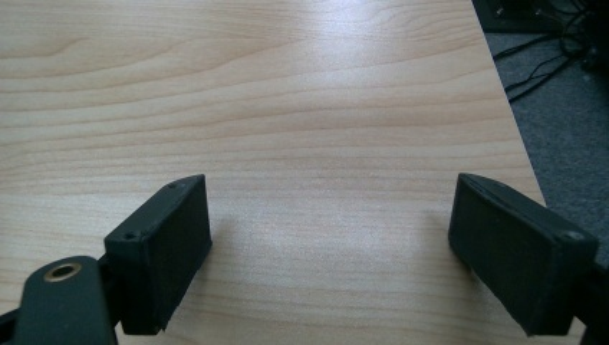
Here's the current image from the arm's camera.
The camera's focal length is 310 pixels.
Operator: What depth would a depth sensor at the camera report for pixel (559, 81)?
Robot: 1047mm, roughly.
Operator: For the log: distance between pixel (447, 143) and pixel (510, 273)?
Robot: That's roughly 64mm.
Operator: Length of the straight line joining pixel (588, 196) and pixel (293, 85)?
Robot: I'd say 1055mm.
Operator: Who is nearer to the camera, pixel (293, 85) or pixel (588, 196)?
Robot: Pixel (293, 85) is the nearer one.
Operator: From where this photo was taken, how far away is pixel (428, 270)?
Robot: Approximately 99mm.
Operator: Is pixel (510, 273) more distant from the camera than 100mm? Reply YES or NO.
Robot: NO
